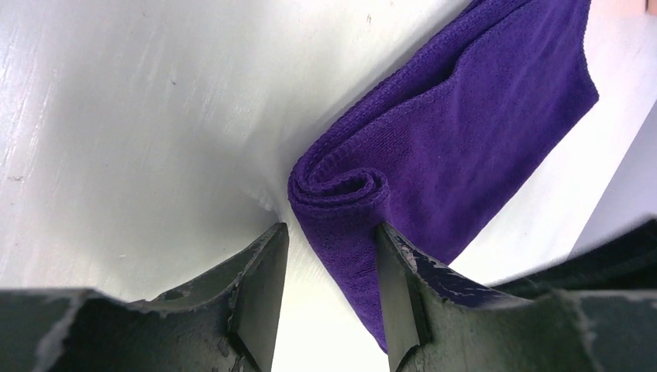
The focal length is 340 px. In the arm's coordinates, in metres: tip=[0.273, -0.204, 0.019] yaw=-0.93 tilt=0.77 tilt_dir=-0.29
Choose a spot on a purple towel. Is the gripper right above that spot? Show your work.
Purple towel: pixel (421, 163)
Where the gripper would land: (329, 228)
Gap right in the picture ≈ 0.062 m
Gap up in the picture ≈ 0.016 m
Picture right, in the arm's axes = (cos(yaw), sin(yaw)) = (cos(-0.93), sin(-0.93)) = (0.598, -0.802)
Picture up, in the arm's axes = (-sin(yaw), cos(yaw)) = (0.802, 0.598)
Move = gap right × picture right + gap up × picture up = 0.062 × (0.598, -0.802) + 0.016 × (0.802, 0.598) = (0.050, -0.040) m
Goal = tip + move = (0.273, -0.204) + (0.050, -0.040) = (0.323, -0.244) m
Length of the move = √(0.050² + (-0.040)²) = 0.064 m
Lined up (within 0.02 m)? 0.064 ≥ 0.02, so no
